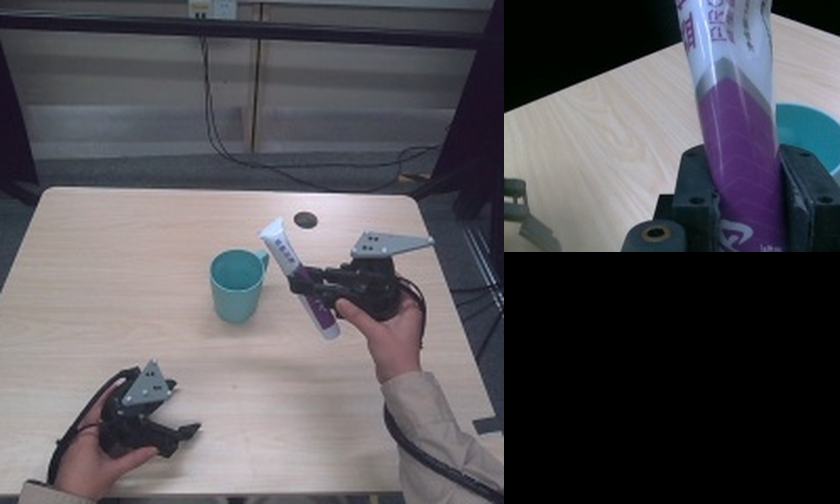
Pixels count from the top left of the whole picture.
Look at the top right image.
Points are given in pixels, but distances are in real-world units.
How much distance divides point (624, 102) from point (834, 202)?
0.449 m

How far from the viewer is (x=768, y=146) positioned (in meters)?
0.088

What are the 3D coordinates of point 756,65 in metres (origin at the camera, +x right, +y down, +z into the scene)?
(0.021, -0.015, 0.090)

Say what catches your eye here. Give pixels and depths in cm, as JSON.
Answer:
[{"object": "mug", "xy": [828, 149], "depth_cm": 23.2}, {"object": "tube", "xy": [741, 161], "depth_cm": 8.5}]

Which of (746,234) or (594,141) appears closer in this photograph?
(746,234)

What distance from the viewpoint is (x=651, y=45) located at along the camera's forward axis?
989 millimetres

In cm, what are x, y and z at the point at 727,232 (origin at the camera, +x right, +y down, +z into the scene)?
(1.3, 2.5, 8.3)

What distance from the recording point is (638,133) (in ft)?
1.457

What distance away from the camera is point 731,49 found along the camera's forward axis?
0.290ft

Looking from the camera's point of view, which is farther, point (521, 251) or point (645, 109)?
point (645, 109)

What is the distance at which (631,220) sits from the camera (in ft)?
1.091

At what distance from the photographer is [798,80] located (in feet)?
1.506

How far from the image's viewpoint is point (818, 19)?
1.246 m

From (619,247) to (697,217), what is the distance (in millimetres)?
257

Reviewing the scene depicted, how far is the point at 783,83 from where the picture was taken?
46.2cm

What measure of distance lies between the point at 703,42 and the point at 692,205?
1.56 inches

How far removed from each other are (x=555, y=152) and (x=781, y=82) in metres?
0.291

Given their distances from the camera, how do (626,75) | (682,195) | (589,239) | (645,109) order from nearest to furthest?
(682,195) → (589,239) → (645,109) → (626,75)
